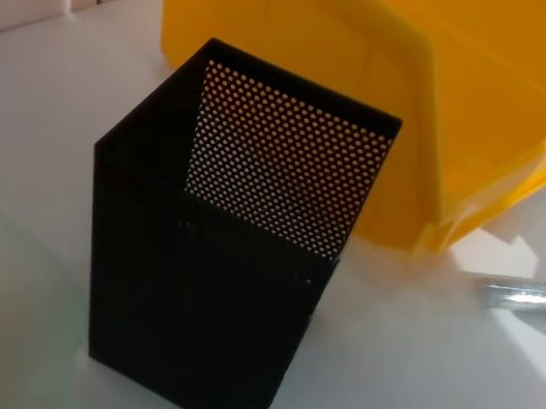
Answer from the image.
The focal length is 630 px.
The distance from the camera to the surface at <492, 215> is 0.300 m.
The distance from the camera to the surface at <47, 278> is 0.261 m.
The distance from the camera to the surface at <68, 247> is 0.274 m.
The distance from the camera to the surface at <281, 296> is 0.173 m.
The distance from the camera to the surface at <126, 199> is 0.174 m.
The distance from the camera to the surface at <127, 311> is 0.209 m.
